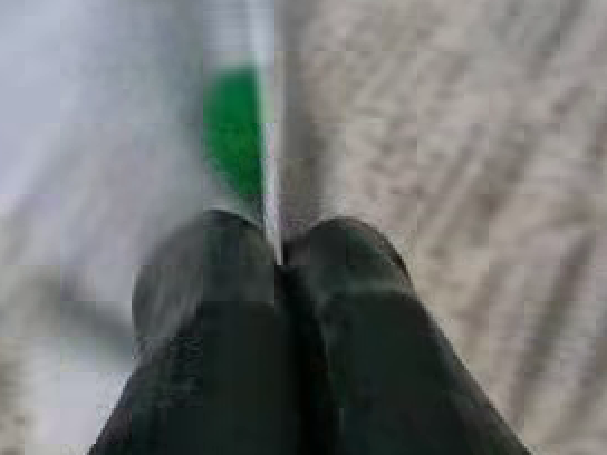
Depth check: which is nearer the camera, the point at column 521, row 282 or the point at column 264, row 386?
The point at column 264, row 386 sits closer.
What's the distance to the point at column 199, row 375 from the camera position in cm?
6.6cm.
Depth-wise, which is further back, the point at column 494, row 175 or the point at column 347, row 250?
Farther: the point at column 494, row 175
